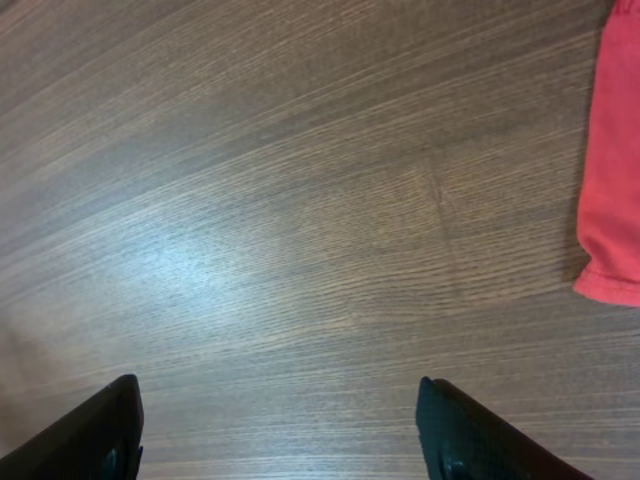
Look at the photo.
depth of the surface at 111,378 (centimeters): 38
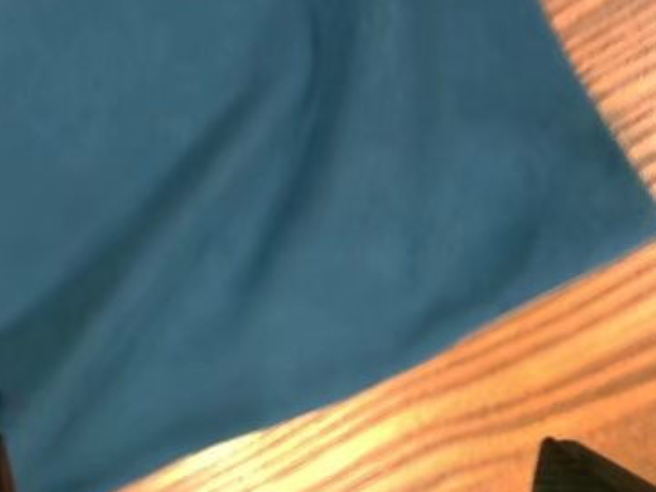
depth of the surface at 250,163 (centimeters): 21
